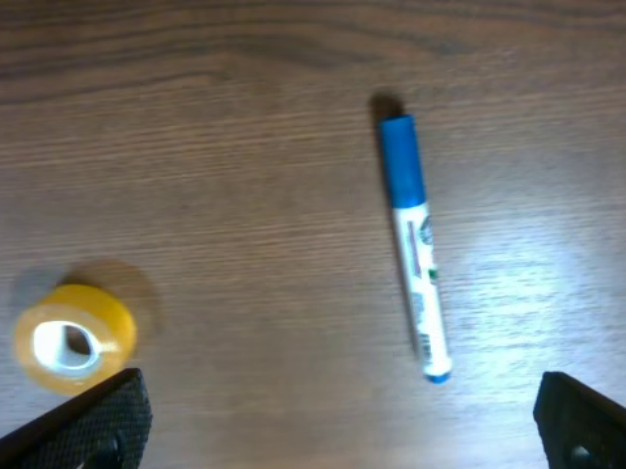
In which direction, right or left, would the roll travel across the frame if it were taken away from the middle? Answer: left
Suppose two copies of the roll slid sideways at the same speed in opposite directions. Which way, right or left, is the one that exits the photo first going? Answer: left
